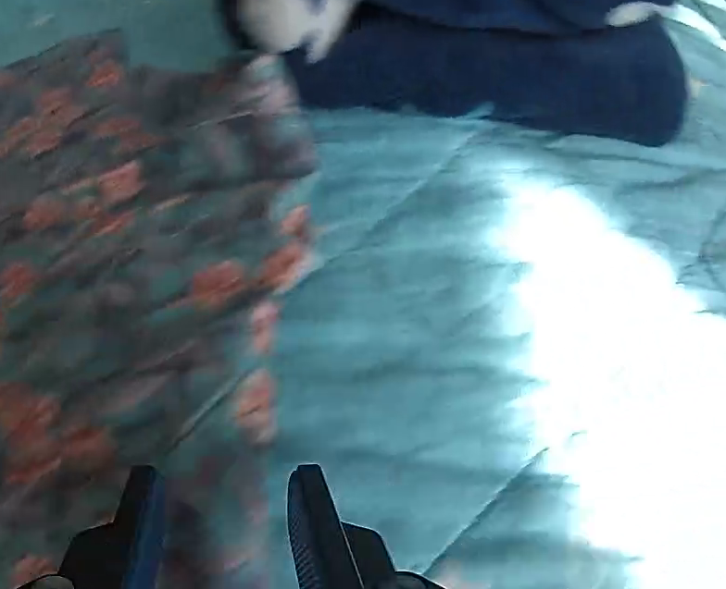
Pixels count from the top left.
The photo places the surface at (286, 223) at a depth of 7.3in.
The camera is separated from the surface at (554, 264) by 7.7in.
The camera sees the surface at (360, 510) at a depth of 6.0in.
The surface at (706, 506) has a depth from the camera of 5.9in.
